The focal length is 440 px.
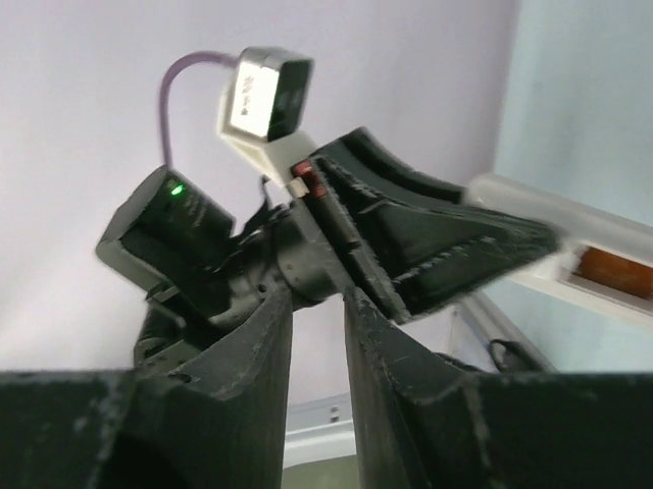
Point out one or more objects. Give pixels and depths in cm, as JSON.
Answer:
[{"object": "remote", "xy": [598, 231], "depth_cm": 20.4}, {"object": "orange battery", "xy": [622, 273], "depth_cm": 21.3}]

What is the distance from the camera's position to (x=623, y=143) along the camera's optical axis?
0.351 metres

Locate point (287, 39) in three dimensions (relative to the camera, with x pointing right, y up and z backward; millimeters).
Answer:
(-56, 290, -617)

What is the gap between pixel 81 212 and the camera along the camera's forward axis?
0.677 metres

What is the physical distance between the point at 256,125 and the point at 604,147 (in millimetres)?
315

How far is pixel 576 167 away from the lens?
1.350 feet

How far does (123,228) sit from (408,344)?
0.626ft

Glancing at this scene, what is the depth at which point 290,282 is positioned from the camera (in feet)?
0.817

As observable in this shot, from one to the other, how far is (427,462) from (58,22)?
756 mm

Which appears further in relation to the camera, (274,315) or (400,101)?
(400,101)

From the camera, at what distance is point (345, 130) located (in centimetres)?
65.2

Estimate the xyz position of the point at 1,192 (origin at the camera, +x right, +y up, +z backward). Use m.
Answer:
(-0.505, 0.082, -0.666)

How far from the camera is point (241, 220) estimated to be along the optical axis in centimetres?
68.3

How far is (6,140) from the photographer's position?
64.5 cm

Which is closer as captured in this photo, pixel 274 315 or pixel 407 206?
pixel 274 315

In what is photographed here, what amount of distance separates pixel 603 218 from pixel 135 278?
24.7 cm

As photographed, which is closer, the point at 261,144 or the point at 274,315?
the point at 274,315

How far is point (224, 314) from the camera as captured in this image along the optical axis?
264mm
